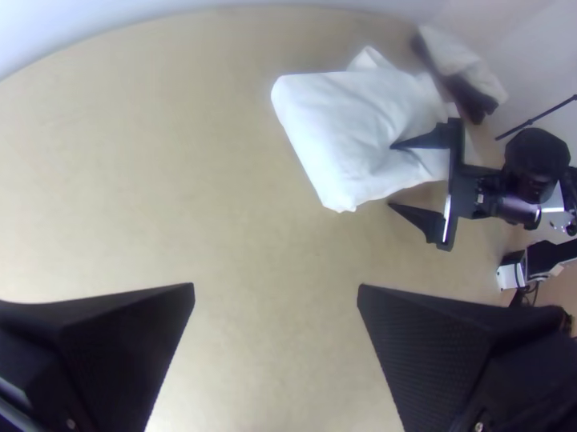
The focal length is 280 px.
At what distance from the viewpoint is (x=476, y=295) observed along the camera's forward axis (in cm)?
41.0

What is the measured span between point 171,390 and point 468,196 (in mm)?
388

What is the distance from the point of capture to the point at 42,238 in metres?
0.20

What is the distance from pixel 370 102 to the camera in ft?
1.09

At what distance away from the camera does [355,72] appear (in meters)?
0.34

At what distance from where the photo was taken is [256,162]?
0.31 metres

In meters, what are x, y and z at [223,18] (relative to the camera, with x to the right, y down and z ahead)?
(-0.103, -0.329, 0.361)

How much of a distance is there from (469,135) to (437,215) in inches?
14.52

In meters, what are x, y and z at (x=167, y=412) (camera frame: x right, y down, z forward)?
(-0.121, 0.201, 0.209)

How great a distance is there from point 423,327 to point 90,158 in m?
0.33

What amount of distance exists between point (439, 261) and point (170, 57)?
499mm

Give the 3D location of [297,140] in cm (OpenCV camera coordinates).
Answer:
(1.1, -8.7, 31.1)

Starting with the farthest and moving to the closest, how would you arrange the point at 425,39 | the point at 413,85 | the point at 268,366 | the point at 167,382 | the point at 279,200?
the point at 425,39 → the point at 413,85 → the point at 279,200 → the point at 268,366 → the point at 167,382

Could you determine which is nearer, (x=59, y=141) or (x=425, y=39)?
(x=59, y=141)

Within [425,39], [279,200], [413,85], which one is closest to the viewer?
[279,200]

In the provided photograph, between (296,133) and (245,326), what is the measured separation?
0.22m

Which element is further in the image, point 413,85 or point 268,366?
point 413,85

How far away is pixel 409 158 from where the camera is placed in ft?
1.08

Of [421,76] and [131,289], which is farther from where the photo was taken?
[421,76]

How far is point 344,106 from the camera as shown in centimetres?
31.6

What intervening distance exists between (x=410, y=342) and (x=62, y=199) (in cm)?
32.1

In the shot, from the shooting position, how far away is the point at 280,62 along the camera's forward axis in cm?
37.2

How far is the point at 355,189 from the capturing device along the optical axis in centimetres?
28.9
